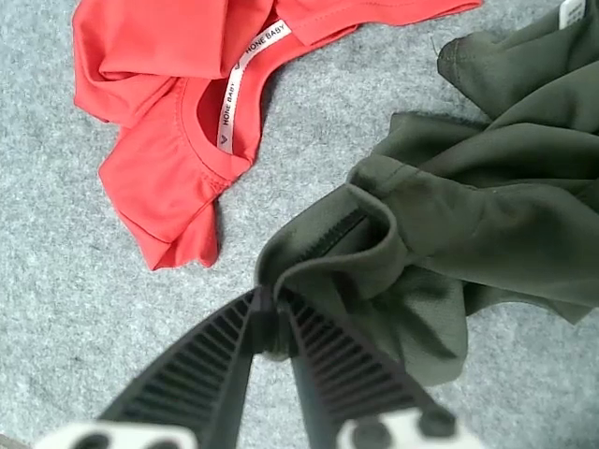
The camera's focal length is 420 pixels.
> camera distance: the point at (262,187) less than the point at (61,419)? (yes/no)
Yes.
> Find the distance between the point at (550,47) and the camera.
200 mm.
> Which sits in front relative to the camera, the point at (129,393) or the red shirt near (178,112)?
The point at (129,393).
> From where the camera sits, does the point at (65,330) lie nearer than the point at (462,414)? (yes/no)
No.
